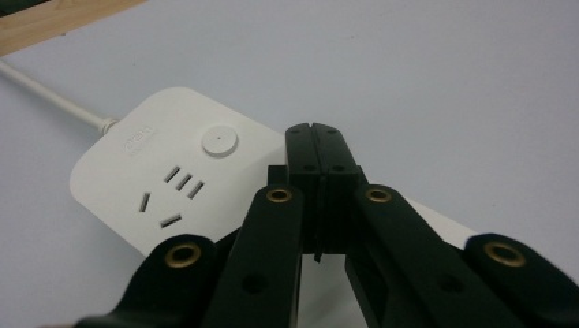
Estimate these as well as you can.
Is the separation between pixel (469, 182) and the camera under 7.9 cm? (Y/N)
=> N.
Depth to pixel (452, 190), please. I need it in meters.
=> 0.142 m.
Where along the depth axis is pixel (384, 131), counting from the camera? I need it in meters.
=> 0.161 m.
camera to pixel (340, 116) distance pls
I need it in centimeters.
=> 16.8 cm.
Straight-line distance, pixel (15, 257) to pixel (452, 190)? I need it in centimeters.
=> 20.6 cm.
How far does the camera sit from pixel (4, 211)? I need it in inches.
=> 5.8 in.
